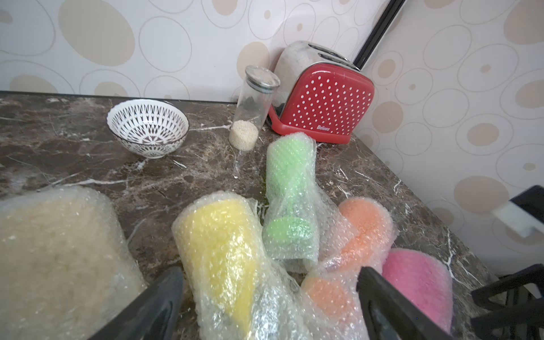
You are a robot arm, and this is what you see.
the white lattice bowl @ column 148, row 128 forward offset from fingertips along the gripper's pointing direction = 27.9 centimeters.
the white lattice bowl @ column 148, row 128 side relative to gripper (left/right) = Left.
